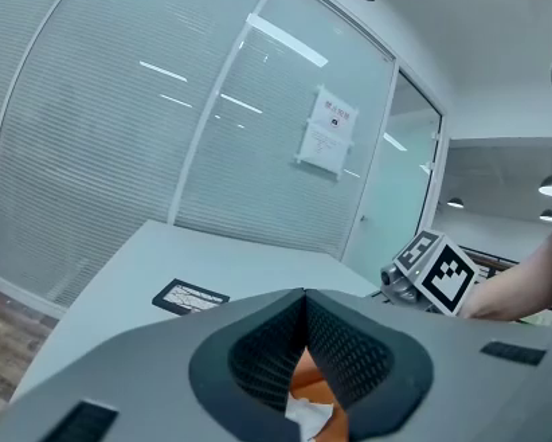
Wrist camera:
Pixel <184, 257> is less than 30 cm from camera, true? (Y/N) N
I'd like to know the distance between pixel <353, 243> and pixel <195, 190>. 107.0 cm
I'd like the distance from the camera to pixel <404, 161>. 148.5 cm
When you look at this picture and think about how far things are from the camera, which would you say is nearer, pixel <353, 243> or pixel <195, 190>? pixel <195, 190>
